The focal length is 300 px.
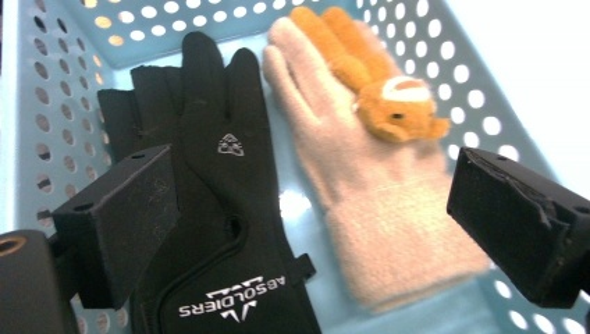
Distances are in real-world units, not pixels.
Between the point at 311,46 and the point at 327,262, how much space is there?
13.6 cm

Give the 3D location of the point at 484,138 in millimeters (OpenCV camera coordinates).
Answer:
(92, -14, 146)

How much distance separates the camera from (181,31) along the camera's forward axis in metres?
0.215

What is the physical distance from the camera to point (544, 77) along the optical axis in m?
0.235

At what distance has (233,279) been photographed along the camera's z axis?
14.1 centimetres

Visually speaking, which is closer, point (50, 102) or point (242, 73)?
point (50, 102)

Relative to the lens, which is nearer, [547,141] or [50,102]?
[50,102]

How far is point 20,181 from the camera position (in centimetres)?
11.8

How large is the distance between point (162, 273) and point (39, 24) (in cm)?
14.7

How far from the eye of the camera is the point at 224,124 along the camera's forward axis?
0.567 feet

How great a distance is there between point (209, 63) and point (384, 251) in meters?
0.152

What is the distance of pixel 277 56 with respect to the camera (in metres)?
0.188

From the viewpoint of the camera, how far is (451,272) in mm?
141

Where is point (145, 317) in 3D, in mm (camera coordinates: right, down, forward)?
(-67, 68, 134)

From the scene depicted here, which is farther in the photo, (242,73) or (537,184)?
(242,73)

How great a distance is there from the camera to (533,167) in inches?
4.97

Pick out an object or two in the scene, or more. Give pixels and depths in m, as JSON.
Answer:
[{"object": "turquoise basket", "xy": [49, 105], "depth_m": 0.146}, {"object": "black glove", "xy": [216, 209], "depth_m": 0.152}, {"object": "orange plush toy", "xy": [379, 84], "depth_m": 0.160}, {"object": "beige glove", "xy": [361, 181], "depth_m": 0.158}]

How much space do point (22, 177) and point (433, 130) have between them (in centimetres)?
18.4
